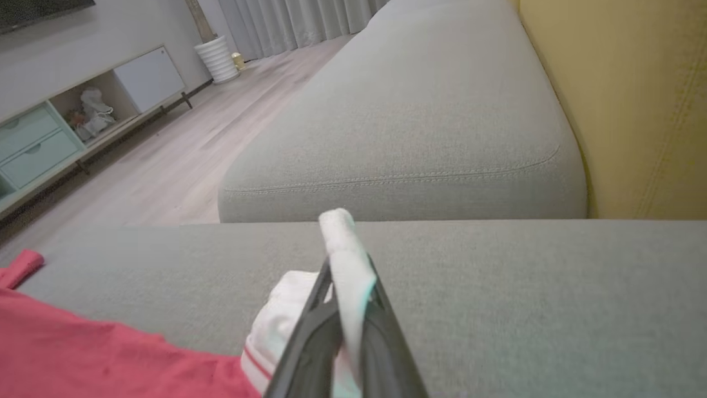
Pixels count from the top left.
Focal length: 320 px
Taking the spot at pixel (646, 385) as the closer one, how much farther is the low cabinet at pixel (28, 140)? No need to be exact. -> 152 centimeters
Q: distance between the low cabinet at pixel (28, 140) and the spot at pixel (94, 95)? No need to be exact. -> 68 centimeters
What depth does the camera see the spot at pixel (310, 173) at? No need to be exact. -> 47 centimeters
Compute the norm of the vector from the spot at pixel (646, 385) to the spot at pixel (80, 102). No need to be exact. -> 298 centimeters
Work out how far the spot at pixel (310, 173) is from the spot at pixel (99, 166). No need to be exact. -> 236 centimeters
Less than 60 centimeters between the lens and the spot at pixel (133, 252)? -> Yes
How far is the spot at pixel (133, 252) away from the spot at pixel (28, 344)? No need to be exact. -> 16 centimeters
